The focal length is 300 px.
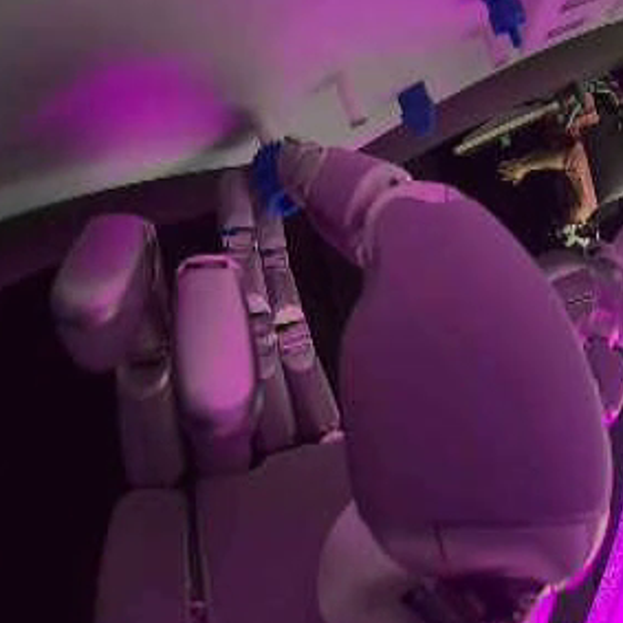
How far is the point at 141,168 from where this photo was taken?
4.07 inches

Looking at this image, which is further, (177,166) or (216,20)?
(177,166)

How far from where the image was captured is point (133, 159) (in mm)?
92

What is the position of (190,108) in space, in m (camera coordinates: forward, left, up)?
(0.082, 0.040, 0.050)

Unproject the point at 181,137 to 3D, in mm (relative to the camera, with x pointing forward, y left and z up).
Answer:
(96, 49, 49)

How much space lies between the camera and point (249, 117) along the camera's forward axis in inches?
4.25

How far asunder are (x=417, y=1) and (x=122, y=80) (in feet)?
0.283

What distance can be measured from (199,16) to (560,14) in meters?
0.148

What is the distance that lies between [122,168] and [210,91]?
0.045 meters

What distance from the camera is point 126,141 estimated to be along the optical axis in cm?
8.0

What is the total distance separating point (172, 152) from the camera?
10.4cm

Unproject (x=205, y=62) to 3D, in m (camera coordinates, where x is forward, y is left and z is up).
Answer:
(0.064, 0.029, 0.050)

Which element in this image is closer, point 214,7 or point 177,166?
point 214,7

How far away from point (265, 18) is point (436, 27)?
0.075 metres

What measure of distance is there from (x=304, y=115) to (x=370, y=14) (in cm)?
6.4

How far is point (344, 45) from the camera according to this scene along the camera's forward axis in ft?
0.270

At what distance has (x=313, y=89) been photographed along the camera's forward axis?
0.350ft

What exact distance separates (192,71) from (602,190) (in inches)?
67.08

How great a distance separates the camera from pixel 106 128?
68mm

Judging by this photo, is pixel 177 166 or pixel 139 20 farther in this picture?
pixel 177 166

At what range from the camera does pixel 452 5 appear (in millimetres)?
74
